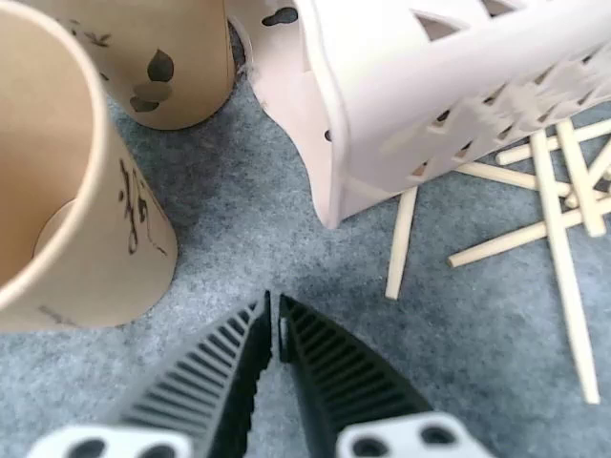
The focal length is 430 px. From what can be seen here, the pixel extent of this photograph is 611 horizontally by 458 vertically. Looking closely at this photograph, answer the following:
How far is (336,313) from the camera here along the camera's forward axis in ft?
0.532

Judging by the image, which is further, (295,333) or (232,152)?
(232,152)

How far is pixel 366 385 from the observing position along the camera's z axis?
89 millimetres

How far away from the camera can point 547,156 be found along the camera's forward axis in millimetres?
166

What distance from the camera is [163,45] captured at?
132 millimetres

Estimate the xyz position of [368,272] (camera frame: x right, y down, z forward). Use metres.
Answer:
(0.027, 0.018, 0.166)

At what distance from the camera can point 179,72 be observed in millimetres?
147

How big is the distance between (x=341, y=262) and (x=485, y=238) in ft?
0.183

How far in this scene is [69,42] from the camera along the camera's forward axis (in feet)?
0.312

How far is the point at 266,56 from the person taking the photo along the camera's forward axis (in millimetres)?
184

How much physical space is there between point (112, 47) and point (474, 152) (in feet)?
0.396

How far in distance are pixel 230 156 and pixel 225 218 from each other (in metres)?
0.026

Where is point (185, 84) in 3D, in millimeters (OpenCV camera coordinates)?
(-39, -50, 155)

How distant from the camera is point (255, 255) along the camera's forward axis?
0.555ft

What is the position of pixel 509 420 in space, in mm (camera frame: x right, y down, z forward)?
(74, 68, 152)

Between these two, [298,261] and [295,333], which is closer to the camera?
[295,333]

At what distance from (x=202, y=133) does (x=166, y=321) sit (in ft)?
0.252

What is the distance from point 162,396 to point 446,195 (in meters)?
0.128

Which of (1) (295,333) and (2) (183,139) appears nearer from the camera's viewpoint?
(1) (295,333)

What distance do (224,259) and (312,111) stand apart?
71 millimetres

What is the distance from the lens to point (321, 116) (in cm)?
17.7
